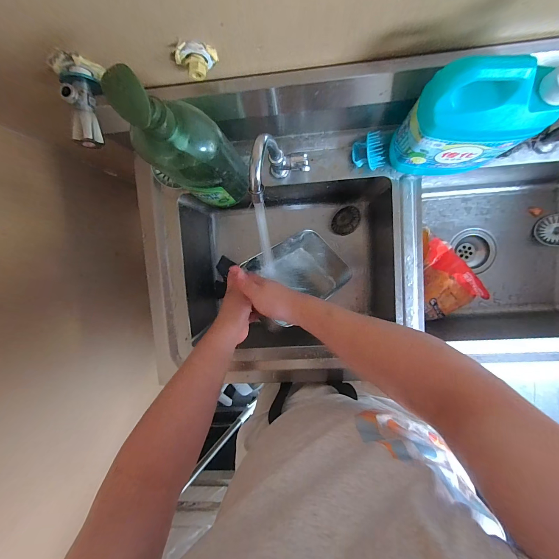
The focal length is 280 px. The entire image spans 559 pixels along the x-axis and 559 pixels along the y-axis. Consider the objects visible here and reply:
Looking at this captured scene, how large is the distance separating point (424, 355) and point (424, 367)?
0.014 meters

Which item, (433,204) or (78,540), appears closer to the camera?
(78,540)

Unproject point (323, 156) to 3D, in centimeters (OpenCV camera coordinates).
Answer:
(8.1, -22.7, 50.8)

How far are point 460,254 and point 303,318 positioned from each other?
1.891 ft

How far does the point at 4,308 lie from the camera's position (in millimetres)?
535

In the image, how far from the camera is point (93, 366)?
67.6cm

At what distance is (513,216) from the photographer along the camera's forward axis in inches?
26.92

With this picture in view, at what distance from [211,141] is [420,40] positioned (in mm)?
289

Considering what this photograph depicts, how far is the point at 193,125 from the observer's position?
323mm

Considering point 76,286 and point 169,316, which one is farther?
point 76,286

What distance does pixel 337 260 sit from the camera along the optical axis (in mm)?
632

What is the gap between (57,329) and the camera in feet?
2.025

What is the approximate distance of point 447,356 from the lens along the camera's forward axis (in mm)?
290

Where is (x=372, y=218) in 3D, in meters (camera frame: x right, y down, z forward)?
(0.230, -0.150, 0.680)

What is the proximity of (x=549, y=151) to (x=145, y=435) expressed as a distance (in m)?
0.775

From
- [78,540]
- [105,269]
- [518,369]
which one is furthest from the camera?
[518,369]

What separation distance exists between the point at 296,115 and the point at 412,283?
14.83 inches

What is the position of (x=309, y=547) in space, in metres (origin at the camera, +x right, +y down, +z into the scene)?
(0.020, 0.180, 0.185)

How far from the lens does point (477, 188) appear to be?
0.665 m

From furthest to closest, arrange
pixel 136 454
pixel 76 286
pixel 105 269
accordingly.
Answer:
pixel 105 269
pixel 76 286
pixel 136 454

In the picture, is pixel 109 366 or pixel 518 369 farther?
pixel 518 369

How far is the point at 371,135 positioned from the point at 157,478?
561 mm

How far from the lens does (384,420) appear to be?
350mm
